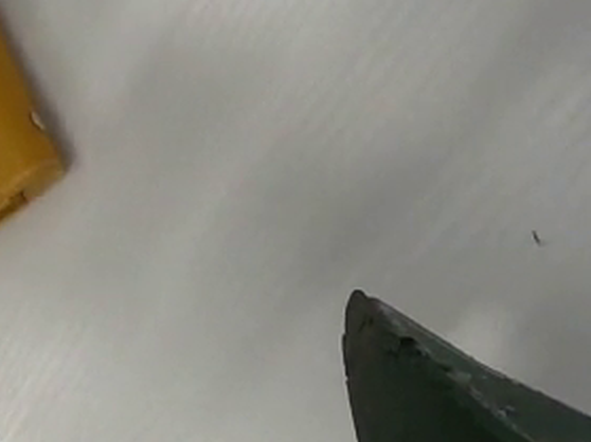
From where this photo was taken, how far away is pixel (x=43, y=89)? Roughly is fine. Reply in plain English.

Looks like 226 mm.

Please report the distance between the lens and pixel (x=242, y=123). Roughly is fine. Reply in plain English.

Close to 201 mm.

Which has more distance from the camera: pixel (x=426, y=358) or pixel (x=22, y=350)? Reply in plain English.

Pixel (x=22, y=350), I'd say.

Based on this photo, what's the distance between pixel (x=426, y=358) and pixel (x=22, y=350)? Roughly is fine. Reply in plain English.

roughly 159 mm

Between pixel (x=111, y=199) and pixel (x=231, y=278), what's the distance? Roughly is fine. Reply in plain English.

Close to 41 mm.

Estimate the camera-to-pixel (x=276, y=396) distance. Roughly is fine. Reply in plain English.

I'd estimate 206 mm.

